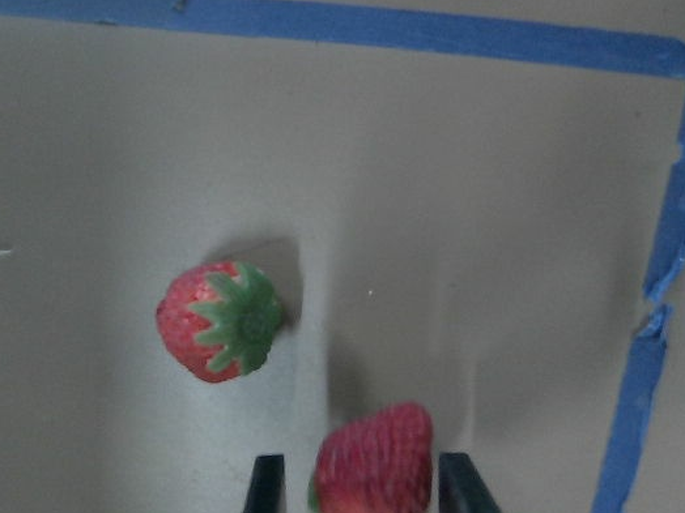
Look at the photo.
> Please give distance of pixel (7, 152) from pixel (386, 24). Use centimeters.
11.4 cm
> Can you tell how far pixel (171, 379) is from the camera in centimeters?
18.0 cm
> Has pixel (456, 137) got more than 30 cm of space between it and the camera? Yes or no?
no
> Estimate the camera's range to pixel (42, 278). Use centimeters.
17.8 cm
> How much distance separates the camera from pixel (386, 24) in centimeters?
16.1 cm
> i need the depth for pixel (501, 247)
Use centimeters.
16.7 cm
